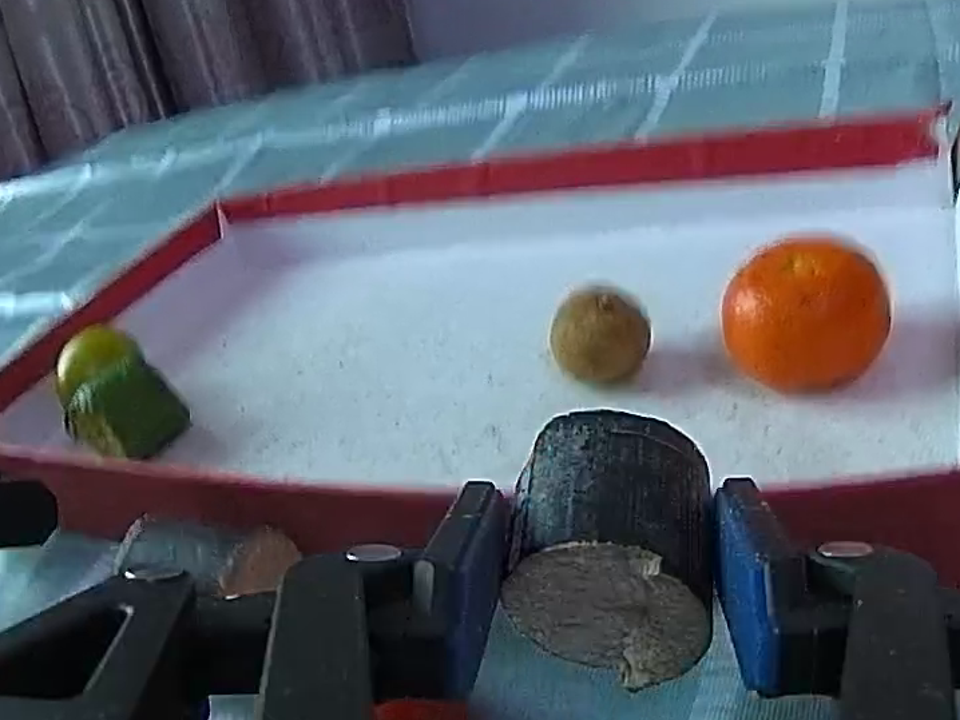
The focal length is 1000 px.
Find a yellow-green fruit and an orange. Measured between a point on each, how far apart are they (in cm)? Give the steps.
Yellow-green fruit: pixel (599, 331), depth ≈ 27.5 cm
Orange: pixel (806, 313), depth ≈ 24.4 cm
Offset in the image plane ≈ 5.2 cm
Depth offset = 27.5 - 24.4 = 3.1 cm
Distance = √(offset in the image plane² + depth offset²) = √(5.2² + 3.1²) = 6.1 cm
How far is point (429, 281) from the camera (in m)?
0.37
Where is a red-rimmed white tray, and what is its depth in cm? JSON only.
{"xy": [346, 337], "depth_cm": 34.6}
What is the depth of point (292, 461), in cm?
28.1
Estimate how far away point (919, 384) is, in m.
0.25
